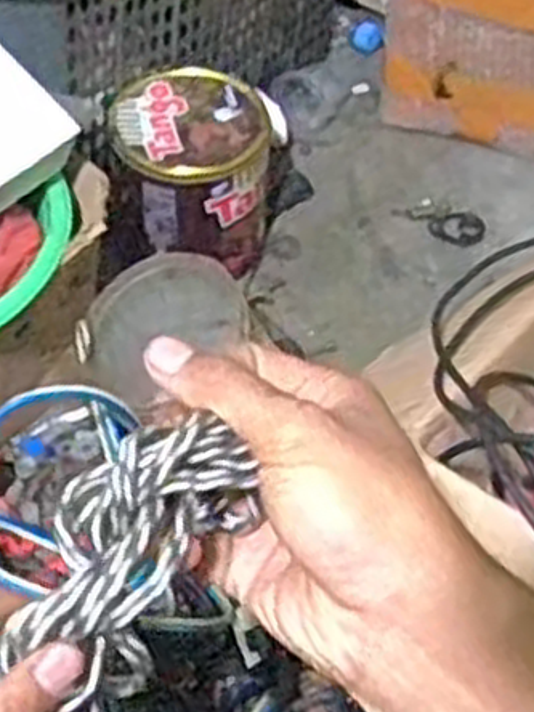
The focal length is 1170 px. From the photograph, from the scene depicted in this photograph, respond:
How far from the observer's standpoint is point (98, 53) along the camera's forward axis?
0.998 m

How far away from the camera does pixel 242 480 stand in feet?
1.234

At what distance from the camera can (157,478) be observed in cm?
36.4

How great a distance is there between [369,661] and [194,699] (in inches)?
14.45

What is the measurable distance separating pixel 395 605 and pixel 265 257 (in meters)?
0.792

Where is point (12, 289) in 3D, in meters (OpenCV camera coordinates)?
(-0.184, -0.048, 0.835)

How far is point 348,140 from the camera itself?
1230 millimetres

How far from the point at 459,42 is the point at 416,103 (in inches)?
3.58

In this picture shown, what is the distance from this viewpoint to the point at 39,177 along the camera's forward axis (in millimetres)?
862

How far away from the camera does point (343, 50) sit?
133.3cm

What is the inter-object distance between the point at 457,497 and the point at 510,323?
150 millimetres

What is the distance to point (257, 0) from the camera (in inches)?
44.10

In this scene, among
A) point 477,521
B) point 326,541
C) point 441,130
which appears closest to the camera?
point 326,541

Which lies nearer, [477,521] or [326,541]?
[326,541]

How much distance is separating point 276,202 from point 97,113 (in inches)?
8.83

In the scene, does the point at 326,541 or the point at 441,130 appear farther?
the point at 441,130

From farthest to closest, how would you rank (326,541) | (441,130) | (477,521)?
(441,130), (477,521), (326,541)

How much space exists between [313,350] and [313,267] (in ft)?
0.337

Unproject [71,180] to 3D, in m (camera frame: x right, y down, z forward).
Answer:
(-0.155, -0.139, 0.916)

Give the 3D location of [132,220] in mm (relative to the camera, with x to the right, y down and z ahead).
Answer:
(-122, -123, 1053)

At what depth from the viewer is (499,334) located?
0.788 meters

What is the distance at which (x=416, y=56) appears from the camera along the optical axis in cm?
116.7

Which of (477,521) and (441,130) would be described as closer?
(477,521)
